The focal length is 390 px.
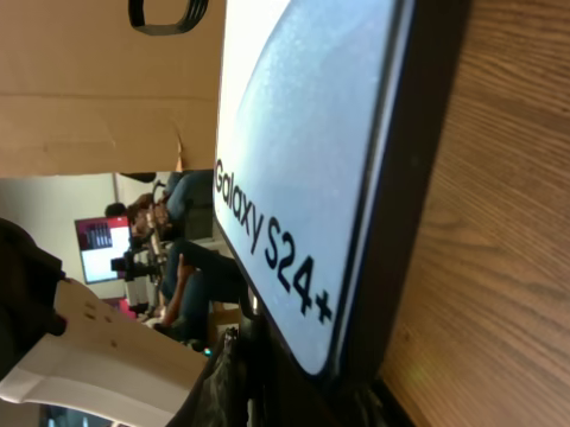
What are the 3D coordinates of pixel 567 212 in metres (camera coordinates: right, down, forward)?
(0.161, 0.000, 0.226)

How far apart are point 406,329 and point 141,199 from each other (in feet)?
11.304

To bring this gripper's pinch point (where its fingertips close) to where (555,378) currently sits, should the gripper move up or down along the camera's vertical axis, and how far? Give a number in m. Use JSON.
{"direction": "down", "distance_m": 0.066}

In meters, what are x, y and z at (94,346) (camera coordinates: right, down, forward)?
(-0.109, 0.076, 0.213)

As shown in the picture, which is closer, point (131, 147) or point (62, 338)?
point (62, 338)

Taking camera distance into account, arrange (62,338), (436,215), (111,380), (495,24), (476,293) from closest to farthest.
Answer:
(62,338), (111,380), (495,24), (476,293), (436,215)

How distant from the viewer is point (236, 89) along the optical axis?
0.088m

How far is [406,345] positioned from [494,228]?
5.84 inches

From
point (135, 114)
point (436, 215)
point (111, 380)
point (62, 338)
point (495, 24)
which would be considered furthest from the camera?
point (135, 114)

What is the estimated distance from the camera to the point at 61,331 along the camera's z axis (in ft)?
0.661

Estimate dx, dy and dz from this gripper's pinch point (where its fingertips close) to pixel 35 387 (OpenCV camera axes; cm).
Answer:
(-13.1, 6.0, 10.6)

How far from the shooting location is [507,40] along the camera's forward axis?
24.8 cm

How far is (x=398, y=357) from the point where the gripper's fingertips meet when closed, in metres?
0.318

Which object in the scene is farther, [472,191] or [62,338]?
[472,191]

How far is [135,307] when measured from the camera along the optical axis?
96.72 inches

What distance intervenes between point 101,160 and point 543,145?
70.1 cm

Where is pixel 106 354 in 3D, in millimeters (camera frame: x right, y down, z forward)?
(-104, 82, 218)

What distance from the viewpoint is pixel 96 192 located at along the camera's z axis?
356.6cm

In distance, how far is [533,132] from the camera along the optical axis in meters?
0.239

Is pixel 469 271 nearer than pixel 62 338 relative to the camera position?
No

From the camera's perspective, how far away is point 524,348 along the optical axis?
0.257 metres

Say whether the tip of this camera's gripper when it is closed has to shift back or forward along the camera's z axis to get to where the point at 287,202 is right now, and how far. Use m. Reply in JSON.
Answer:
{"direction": "back", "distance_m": 0.036}

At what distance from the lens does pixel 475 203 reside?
11.04 inches

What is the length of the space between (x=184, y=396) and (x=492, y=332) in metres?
0.217

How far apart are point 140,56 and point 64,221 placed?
3308 millimetres

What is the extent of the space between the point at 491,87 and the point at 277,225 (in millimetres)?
257

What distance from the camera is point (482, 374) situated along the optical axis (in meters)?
0.288
